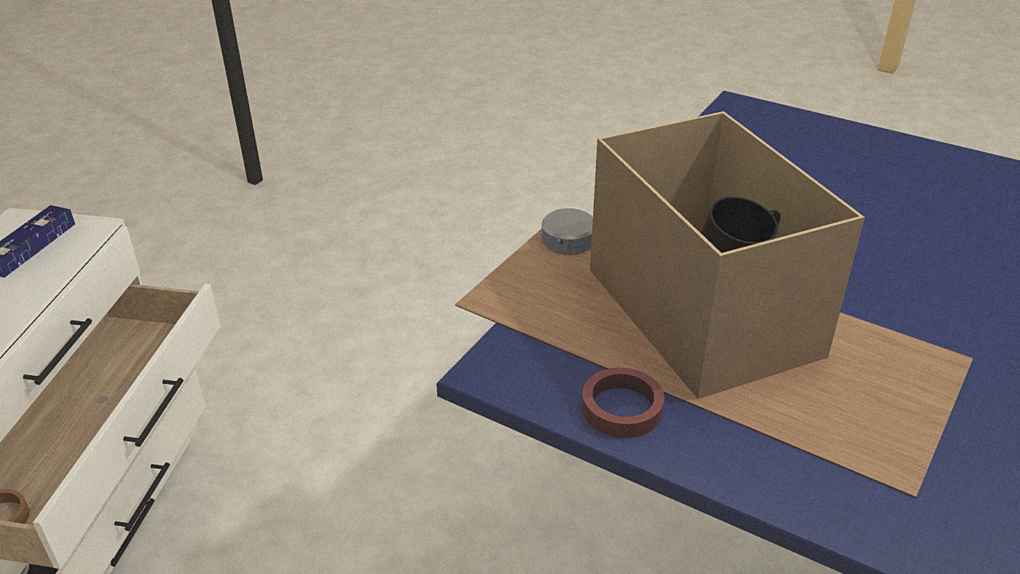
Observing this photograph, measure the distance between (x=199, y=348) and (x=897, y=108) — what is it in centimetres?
282.4

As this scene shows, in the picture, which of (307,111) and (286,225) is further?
(307,111)

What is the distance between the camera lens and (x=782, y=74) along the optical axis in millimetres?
3858

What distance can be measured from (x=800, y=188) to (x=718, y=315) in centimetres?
22.7

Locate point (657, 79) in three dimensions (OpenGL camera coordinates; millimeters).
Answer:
(596, 841, -3831)

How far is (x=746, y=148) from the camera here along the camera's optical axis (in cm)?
130.3

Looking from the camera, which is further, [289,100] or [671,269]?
[289,100]

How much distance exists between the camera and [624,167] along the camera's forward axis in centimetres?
122.4

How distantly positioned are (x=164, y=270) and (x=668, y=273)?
2022mm

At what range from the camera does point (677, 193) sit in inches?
54.65

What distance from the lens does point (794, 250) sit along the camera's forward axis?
110.3 cm

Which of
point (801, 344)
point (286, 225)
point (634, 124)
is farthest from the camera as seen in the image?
point (634, 124)

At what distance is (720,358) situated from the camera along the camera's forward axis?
1161 mm

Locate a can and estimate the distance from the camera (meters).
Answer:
(567, 231), 1.431 meters

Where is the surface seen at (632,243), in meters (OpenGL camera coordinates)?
(0.163, 0.057, -1.255)

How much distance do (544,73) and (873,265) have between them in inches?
103.36

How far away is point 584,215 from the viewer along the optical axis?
1.465 metres

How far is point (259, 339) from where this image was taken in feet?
8.338
